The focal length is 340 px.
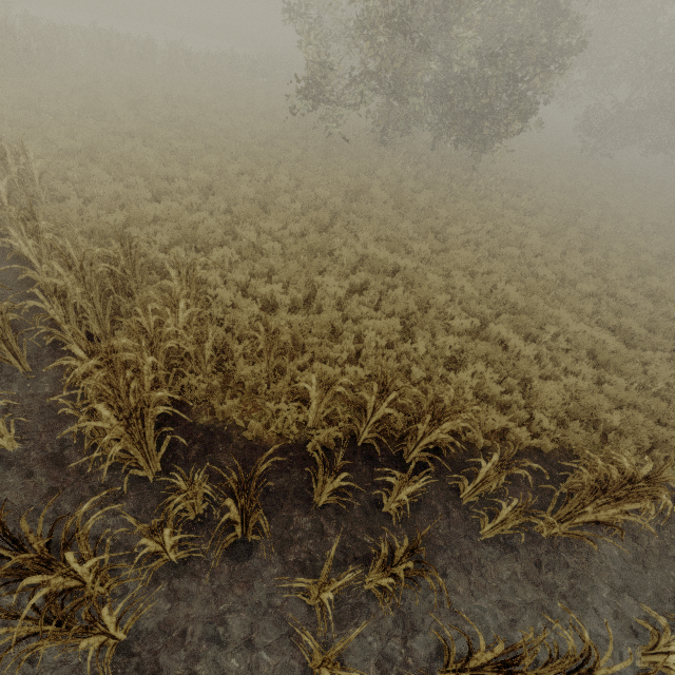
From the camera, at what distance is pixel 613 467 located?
467cm

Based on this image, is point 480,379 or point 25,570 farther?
point 480,379

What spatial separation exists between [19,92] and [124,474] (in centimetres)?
1866

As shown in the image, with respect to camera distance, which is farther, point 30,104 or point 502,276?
point 30,104

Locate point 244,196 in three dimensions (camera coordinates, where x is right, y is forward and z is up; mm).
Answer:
(-3079, 11133, 4644)

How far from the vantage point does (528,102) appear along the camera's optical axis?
1466 centimetres

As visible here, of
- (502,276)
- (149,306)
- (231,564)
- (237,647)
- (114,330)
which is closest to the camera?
(237,647)

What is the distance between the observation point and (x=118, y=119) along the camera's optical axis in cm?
1409

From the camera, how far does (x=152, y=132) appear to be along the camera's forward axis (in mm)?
14078

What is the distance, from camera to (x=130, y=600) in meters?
3.72

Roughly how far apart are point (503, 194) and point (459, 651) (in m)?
17.5

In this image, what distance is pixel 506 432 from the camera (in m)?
6.38

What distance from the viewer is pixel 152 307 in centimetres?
529

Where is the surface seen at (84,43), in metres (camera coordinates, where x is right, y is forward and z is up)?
(-16.30, 21.78, 18.96)

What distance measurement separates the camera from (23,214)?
19.5ft

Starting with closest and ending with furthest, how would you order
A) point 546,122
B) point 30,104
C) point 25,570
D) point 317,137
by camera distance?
1. point 25,570
2. point 30,104
3. point 317,137
4. point 546,122

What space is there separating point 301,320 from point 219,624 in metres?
4.97

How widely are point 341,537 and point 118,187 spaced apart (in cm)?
1011

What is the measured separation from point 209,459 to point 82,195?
8677 millimetres

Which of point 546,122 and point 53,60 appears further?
point 546,122

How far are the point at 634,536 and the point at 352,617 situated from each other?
477 cm

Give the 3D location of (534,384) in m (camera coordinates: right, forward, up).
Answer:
(3.98, 6.83, -0.95)
